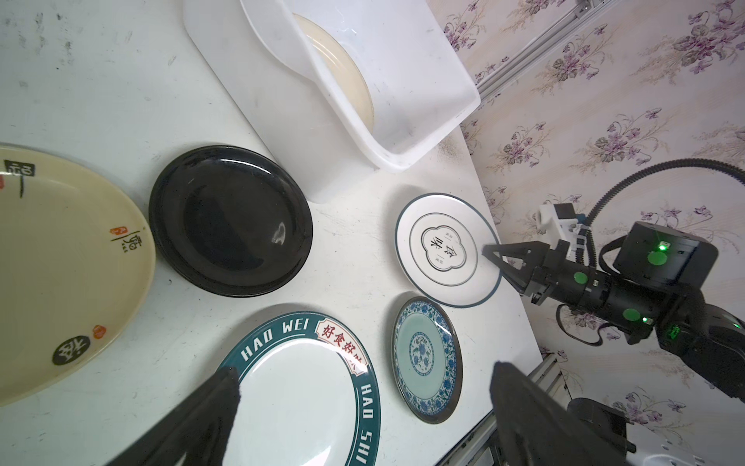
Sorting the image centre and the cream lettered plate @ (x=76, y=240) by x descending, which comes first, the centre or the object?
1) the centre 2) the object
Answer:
1
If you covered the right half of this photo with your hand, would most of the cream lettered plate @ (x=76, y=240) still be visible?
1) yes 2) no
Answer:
1
